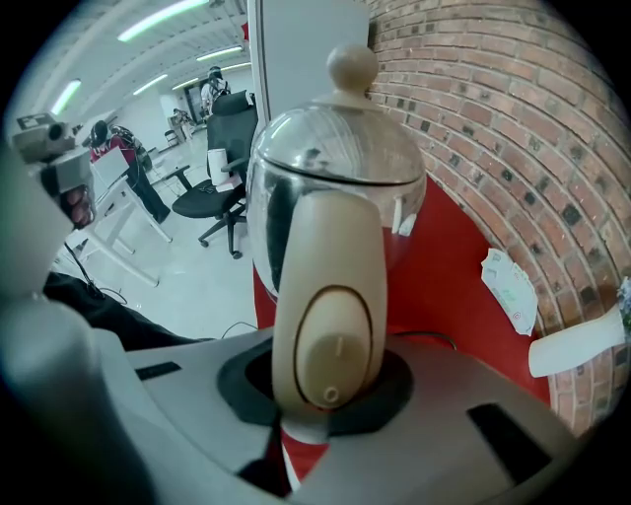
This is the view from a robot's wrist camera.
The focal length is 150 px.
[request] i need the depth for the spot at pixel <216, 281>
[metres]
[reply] around 0.968 metres
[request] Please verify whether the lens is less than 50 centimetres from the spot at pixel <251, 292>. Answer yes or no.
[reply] no
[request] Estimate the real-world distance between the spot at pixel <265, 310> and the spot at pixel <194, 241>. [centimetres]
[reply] around 145.7 centimetres
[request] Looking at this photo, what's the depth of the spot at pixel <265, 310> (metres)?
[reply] around 0.200 metres
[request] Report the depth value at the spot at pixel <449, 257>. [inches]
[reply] around 10.2 inches
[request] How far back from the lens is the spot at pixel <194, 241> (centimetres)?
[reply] around 117.5 centimetres
